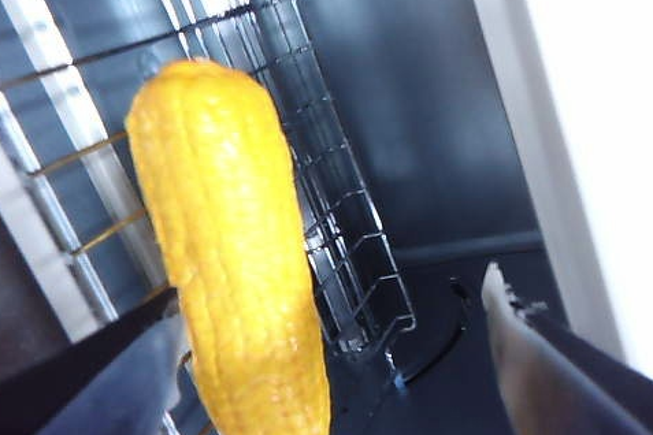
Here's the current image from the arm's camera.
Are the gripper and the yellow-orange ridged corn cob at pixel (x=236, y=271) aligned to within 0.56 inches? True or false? False
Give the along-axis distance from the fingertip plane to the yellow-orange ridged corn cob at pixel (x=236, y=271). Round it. That'd be 0.03 meters.
